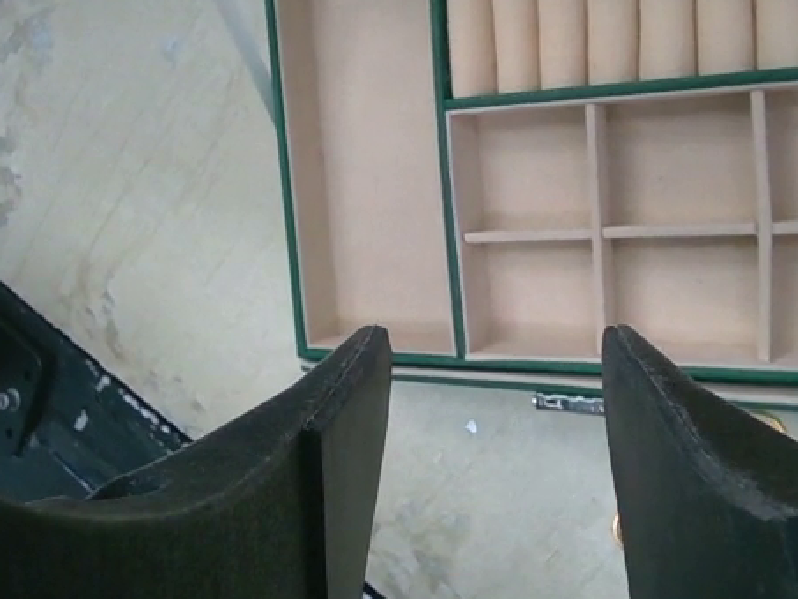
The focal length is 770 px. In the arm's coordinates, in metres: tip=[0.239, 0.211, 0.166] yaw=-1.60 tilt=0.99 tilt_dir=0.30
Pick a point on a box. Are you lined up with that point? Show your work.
Box: pixel (629, 50)
Where the gripper would land if lowered straight down: (678, 305)
Offset right in the image ≈ -0.001 m
Offset up in the image ≈ 0.083 m
Image right, in the arm's axes = (cos(yaw), sin(yaw)) = (cos(-1.60), sin(-1.60)) = (-0.029, -1.000)
Image up, in the arm's axes = (-sin(yaw), cos(yaw)) = (1.000, -0.029)
Move = offset right * image right + offset up * image up = -0.001 * (-0.029, -1.000) + 0.083 * (1.000, -0.029) = (0.083, -0.001) m
Goal = tip + move = (0.239, 0.211) + (0.083, -0.001) = (0.322, 0.210) m
Length of the move = sqrt(0.083^2 + (-0.001)^2) = 0.083 m
Lined up (within 0.02 m)? 0.083 >= 0.02, so no
